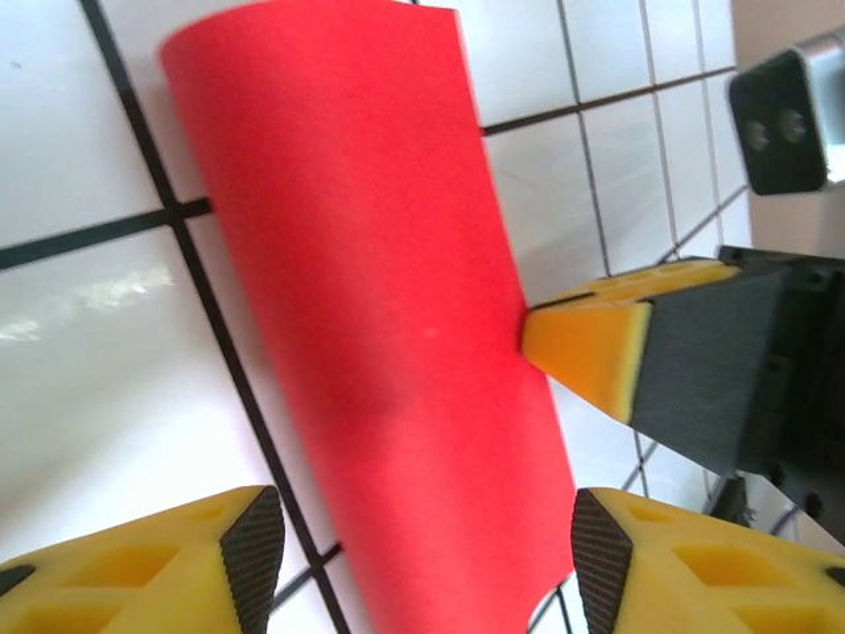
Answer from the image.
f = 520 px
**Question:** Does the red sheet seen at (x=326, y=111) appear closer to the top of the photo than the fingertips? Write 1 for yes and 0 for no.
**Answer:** 1.

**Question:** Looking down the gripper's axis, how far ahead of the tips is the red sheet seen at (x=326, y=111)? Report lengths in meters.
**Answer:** 0.050 m from the fingertips.

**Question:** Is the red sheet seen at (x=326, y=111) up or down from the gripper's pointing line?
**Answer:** Go up.

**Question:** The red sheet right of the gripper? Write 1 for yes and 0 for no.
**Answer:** 0

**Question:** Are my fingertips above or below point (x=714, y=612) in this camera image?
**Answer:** The fingertips appear above point (x=714, y=612) in the camera image.

